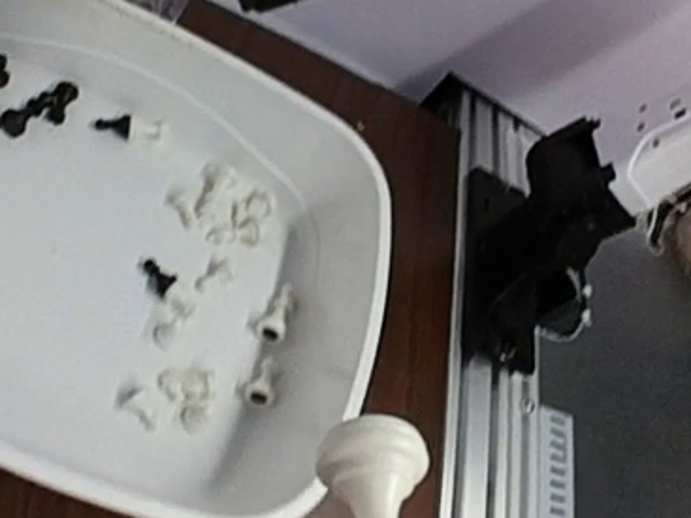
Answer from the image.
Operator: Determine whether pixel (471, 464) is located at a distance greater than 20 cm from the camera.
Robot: yes
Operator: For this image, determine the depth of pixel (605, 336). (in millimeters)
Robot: 571 mm
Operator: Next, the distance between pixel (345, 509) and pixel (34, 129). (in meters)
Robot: 0.313 m
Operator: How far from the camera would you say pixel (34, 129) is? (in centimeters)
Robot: 37.9 cm
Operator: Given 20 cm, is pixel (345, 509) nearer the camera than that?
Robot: no
